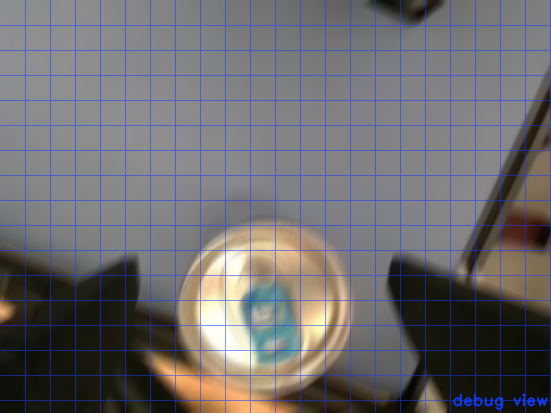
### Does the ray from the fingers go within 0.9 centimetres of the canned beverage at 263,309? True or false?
False

